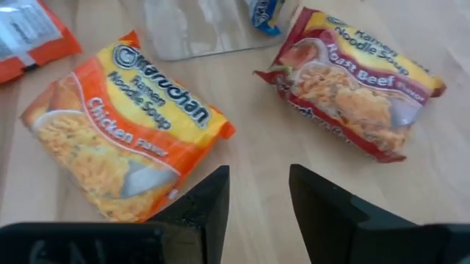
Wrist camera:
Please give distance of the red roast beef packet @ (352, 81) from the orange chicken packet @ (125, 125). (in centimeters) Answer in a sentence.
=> The direct distance between the red roast beef packet @ (352, 81) and the orange chicken packet @ (125, 125) works out to 17.1 cm.
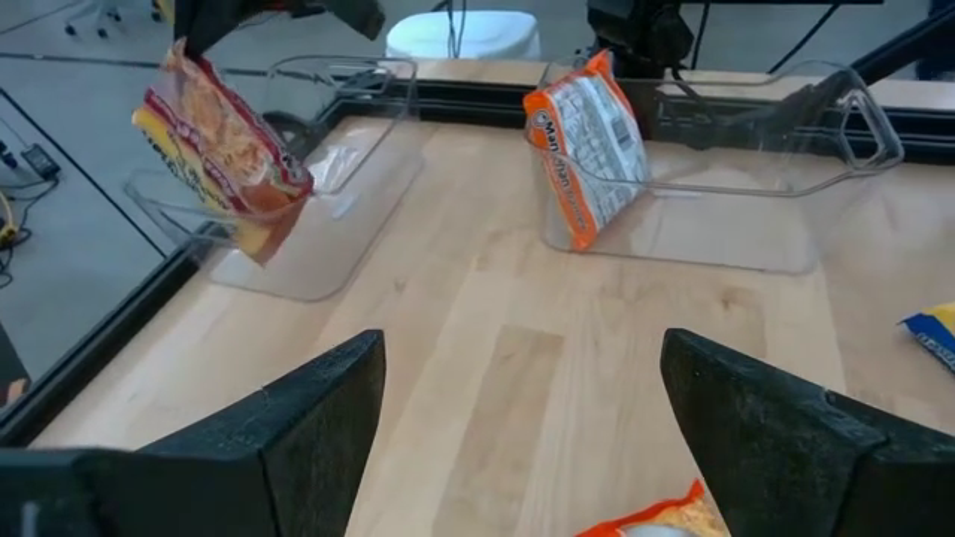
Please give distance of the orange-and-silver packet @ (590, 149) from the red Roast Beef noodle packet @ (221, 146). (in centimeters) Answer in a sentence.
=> The direct distance between the orange-and-silver packet @ (590, 149) and the red Roast Beef noodle packet @ (221, 146) works out to 27.6 cm.
